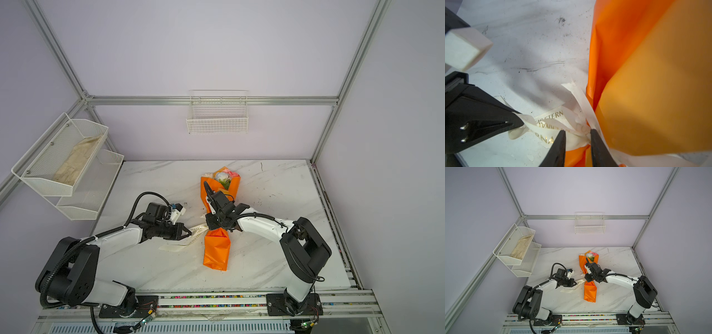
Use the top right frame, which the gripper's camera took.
Is the cream printed ribbon at 549,116 within 40 millimetres of the gripper's line of approach? Return a boolean.
Answer: False
how far is the cream printed ribbon at 549,116 in front of gripper along the direction its pointing
Measure in mm. Roughly is fine.
Answer: 79 millimetres
